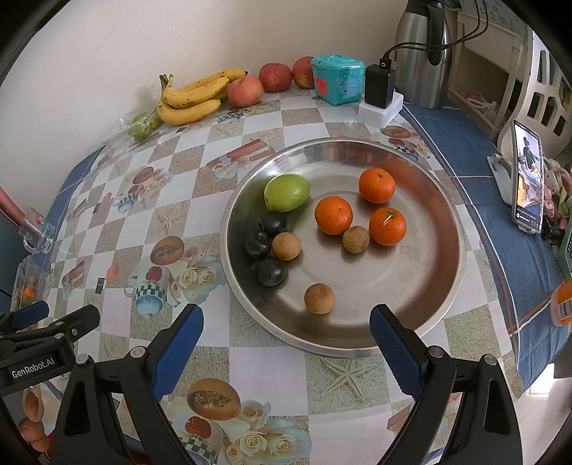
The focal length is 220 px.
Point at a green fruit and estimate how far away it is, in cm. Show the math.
Pixel: (286, 192)
Edges: (263, 192), (310, 192)
Size in the image = 310 − 263 = 47 px
Actual size ≈ 5.0 cm
Distance = focal length × actual size ÷ size in the image = 220 × 5.0 ÷ 47 = 23.4 cm
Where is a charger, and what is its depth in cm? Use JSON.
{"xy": [379, 85], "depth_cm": 23.9}
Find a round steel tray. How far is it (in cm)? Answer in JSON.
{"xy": [422, 286], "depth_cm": 17.4}
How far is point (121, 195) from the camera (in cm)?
32.2
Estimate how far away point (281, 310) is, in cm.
18.1
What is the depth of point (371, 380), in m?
0.145
